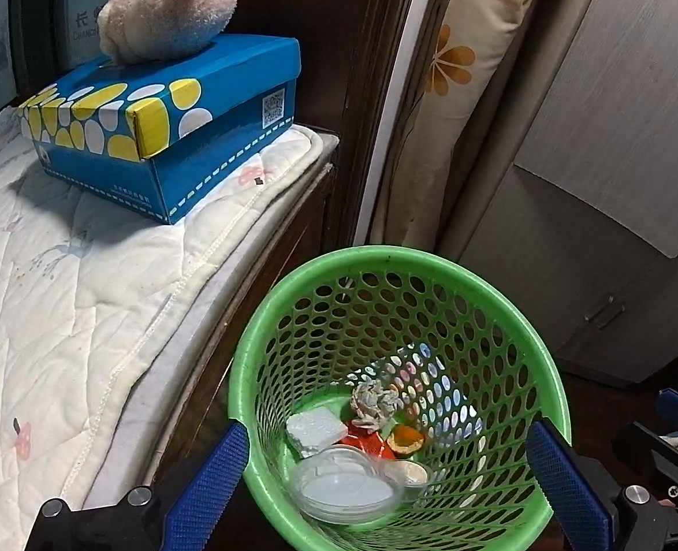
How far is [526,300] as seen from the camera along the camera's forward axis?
67.5cm

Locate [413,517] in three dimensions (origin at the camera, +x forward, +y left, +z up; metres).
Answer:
(0.325, -0.078, -0.269)

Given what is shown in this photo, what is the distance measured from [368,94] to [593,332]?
72.5 centimetres

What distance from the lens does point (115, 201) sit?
222 millimetres

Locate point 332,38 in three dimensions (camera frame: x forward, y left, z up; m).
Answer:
(0.249, 0.012, 0.199)

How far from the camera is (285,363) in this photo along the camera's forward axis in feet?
1.037

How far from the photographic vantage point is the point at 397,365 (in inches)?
15.95

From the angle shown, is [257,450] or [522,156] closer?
[257,450]

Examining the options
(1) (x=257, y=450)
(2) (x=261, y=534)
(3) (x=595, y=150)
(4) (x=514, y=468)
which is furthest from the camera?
(2) (x=261, y=534)

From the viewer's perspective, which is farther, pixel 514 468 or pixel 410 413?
pixel 410 413

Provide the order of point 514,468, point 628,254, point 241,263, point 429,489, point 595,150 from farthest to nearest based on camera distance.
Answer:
point 628,254, point 595,150, point 429,489, point 514,468, point 241,263

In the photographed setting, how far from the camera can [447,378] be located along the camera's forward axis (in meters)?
0.371

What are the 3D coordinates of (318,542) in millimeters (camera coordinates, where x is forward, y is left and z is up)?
(153, 16, -142)

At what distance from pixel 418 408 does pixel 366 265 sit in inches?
8.95

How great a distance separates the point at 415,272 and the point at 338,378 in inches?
7.62

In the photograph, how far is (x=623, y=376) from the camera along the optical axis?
2.357 ft

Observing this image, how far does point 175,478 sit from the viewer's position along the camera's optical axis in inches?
2.96

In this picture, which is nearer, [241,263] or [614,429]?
[241,263]

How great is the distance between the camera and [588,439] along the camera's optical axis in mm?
698

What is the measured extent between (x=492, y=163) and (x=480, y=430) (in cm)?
47.6

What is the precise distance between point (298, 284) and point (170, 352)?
11.6 cm

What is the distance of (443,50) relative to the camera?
46.7cm

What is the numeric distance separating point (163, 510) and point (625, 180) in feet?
2.031
